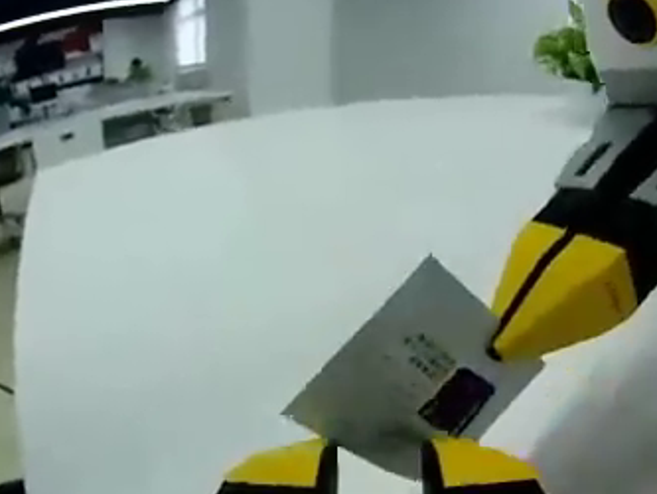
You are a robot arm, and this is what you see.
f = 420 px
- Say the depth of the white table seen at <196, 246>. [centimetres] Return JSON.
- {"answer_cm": 34.2}
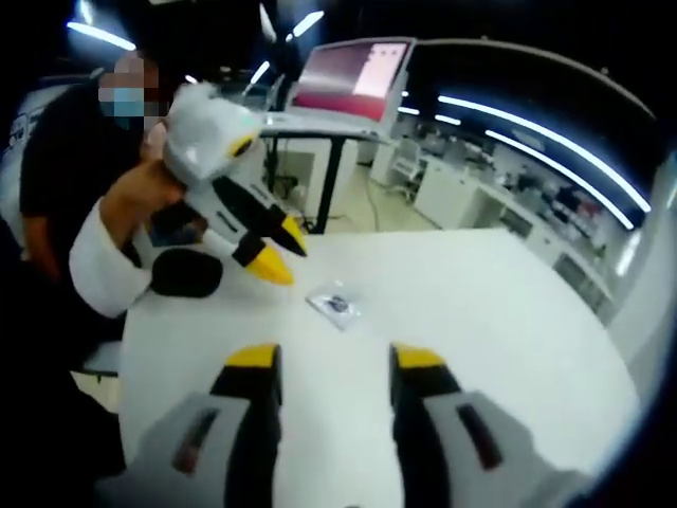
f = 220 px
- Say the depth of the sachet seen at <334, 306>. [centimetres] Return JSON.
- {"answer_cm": 25.3}
